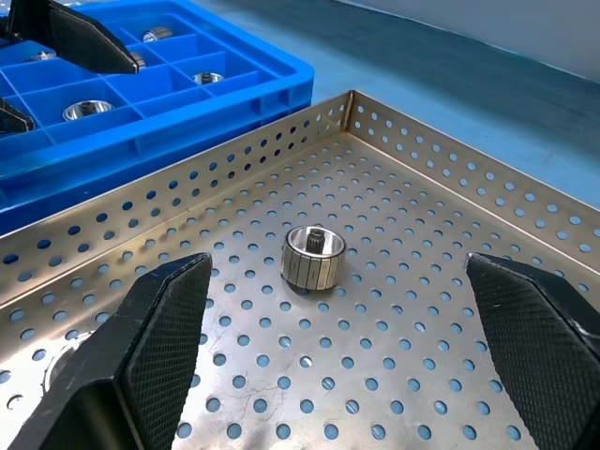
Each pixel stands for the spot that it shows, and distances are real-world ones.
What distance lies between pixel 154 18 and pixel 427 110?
29.9cm

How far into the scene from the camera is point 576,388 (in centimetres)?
6.2

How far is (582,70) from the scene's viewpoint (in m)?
0.450

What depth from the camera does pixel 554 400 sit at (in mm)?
66

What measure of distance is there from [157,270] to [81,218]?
14.1cm

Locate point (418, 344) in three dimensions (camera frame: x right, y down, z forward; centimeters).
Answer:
(6.4, 6.3, 19.3)

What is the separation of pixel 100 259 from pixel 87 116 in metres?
0.102

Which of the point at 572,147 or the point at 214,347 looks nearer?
the point at 214,347

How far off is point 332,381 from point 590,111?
0.420m

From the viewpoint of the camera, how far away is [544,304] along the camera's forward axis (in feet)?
0.229

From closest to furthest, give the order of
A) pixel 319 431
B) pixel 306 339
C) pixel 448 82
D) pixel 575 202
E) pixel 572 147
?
1. pixel 319 431
2. pixel 306 339
3. pixel 575 202
4. pixel 572 147
5. pixel 448 82

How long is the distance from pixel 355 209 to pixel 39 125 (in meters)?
0.220

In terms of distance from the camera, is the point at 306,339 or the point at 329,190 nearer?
the point at 306,339

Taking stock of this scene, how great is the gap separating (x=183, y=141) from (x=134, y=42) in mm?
213

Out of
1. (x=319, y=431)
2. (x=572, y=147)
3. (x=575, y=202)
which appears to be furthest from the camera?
(x=572, y=147)

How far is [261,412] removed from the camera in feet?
0.537

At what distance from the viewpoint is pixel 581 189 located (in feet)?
0.973

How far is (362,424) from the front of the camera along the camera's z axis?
0.537 ft

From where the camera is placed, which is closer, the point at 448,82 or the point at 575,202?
the point at 575,202

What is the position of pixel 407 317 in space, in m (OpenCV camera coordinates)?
(0.062, 0.051, 0.204)

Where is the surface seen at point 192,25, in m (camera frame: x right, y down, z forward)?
(-0.103, -0.200, 0.365)

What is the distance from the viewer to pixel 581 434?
0.203ft

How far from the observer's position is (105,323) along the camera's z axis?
65 millimetres
